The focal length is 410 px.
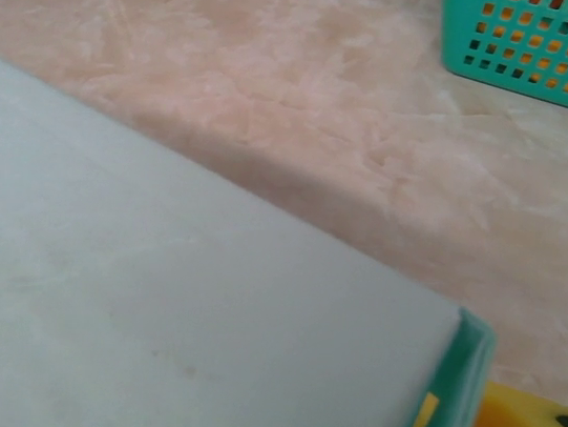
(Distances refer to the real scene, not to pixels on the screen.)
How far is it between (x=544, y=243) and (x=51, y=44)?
15.06 inches

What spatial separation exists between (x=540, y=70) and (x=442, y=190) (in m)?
0.103

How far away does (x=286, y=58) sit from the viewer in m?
0.316

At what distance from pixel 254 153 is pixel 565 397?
0.203 metres

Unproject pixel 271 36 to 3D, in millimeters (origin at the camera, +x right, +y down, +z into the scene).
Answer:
(-10, -142, 333)

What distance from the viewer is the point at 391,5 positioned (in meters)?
0.352

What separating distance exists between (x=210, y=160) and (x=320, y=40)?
144mm

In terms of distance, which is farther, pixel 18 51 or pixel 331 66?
pixel 18 51

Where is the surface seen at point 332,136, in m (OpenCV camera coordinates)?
(0.031, -0.050, 0.269)

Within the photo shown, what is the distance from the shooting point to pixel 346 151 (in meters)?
0.261

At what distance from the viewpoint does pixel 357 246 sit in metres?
0.223

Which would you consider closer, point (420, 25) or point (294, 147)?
point (294, 147)

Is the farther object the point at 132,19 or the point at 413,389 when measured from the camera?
the point at 132,19

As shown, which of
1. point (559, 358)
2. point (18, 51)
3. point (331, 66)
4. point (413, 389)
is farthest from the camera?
point (18, 51)

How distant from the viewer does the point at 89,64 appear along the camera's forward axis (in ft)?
1.049

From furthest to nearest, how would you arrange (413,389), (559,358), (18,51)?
(18,51)
(559,358)
(413,389)

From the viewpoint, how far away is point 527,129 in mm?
267

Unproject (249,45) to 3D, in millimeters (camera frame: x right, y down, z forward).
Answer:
(-27, -132, 326)

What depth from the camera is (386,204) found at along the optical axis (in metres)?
0.238

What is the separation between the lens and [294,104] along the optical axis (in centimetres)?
28.7

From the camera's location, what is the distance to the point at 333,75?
303 millimetres

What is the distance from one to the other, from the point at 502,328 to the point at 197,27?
1.017 ft

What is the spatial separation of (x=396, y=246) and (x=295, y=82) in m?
0.146
